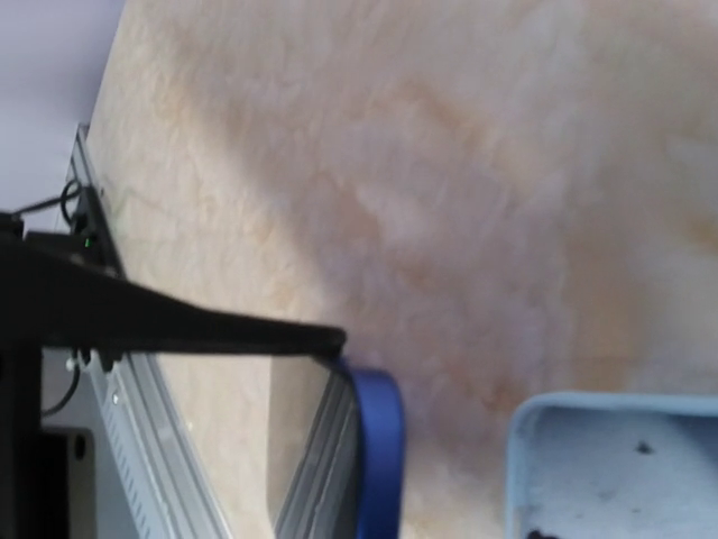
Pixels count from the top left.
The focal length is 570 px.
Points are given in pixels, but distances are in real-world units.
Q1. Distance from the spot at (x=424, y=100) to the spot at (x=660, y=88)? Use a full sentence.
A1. Between the spot at (x=660, y=88) and the spot at (x=424, y=100), the distance is 8.3 centimetres.

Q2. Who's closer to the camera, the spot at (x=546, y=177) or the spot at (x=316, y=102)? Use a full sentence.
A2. Comparing the spot at (x=546, y=177) with the spot at (x=316, y=102), the nearer to the camera is the spot at (x=546, y=177).

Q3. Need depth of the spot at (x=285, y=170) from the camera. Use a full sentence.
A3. The estimated depth of the spot at (x=285, y=170) from the camera is 25.8 centimetres.

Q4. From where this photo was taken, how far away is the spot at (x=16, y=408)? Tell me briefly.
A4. The spot at (x=16, y=408) sits 11.4 centimetres from the camera.

